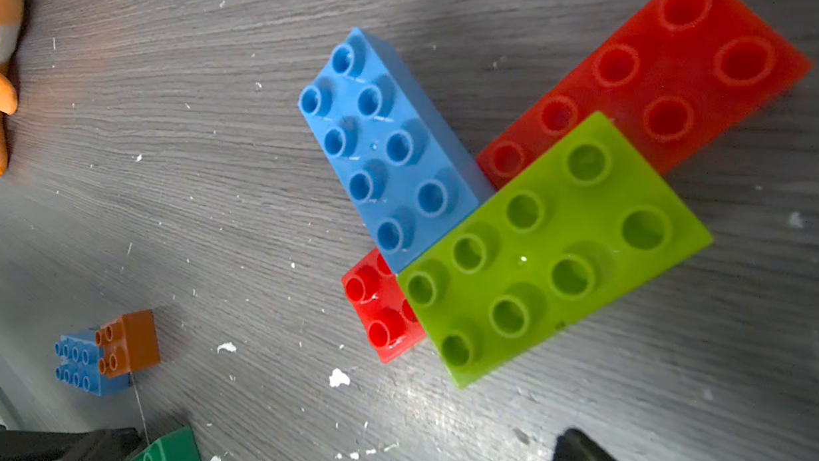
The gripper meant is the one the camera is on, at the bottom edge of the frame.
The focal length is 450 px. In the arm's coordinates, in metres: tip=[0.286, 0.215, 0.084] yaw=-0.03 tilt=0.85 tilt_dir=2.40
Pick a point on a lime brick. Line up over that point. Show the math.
Lime brick: at (587, 226)
Going straight down, the gripper lands at: (488, 366)
Offset right in the image ≈ 0.041 m
Offset up in the image ≈ 0.045 m
Image right, in the arm's axes = (cos(yaw), sin(yaw)) = (cos(-0.03), sin(-0.03)) = (1.000, -0.030)
Image up, in the arm's axes = (-sin(yaw), cos(yaw)) = (0.030, 1.000)
Move = offset right * image right + offset up * image up = 0.041 * (1.000, -0.030) + 0.045 * (0.030, 1.000) = (0.042, 0.044) m
Target = tip + move = (0.286, 0.215) + (0.042, 0.044) = (0.328, 0.259) m
Distance to move = sqrt(0.042^2 + 0.044^2) = 0.061 m
Lined up to begin with (within 0.02 m)? 0.061 >= 0.02, so no
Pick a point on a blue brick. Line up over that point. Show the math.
Blue brick: at (414, 181)
Going straight down, the gripper lands at: (488, 366)
Offset right in the image ≈ -0.002 m
Offset up in the image ≈ 0.056 m
Image right, in the arm's axes = (cos(yaw), sin(yaw)) = (cos(-0.03), sin(-0.03)) = (1.000, -0.030)
Image up, in the arm's axes = (-sin(yaw), cos(yaw)) = (0.030, 1.000)
Move = offset right * image right + offset up * image up = -0.002 * (1.000, -0.030) + 0.056 * (0.030, 1.000) = (0.000, 0.056) m
Target = tip + move = (0.286, 0.215) + (0.000, 0.056) = (0.286, 0.271) m
Distance to move = sqrt(0.000^2 + 0.056^2) = 0.056 m
Lined up to begin with (within 0.02 m)? 0.056 >= 0.02, so no
